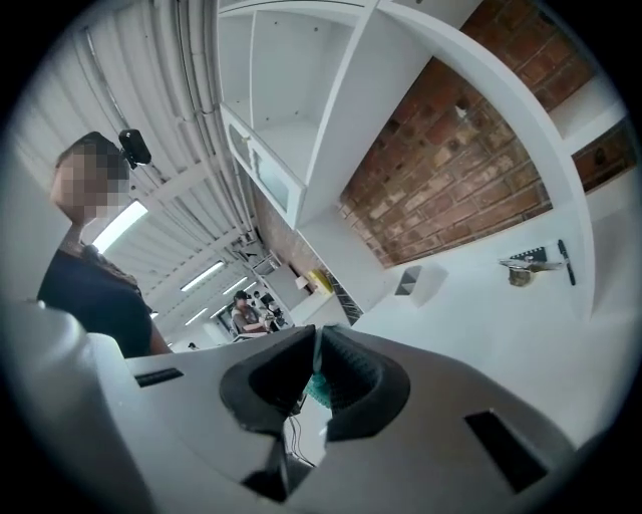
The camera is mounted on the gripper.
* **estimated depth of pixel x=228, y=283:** 167.8 in
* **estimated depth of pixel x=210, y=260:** 127.7 in
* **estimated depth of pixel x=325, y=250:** 27.0 in
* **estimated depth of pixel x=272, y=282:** 104.8 in
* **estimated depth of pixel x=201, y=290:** 142.0 in
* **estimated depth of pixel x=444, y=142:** 11.6 in
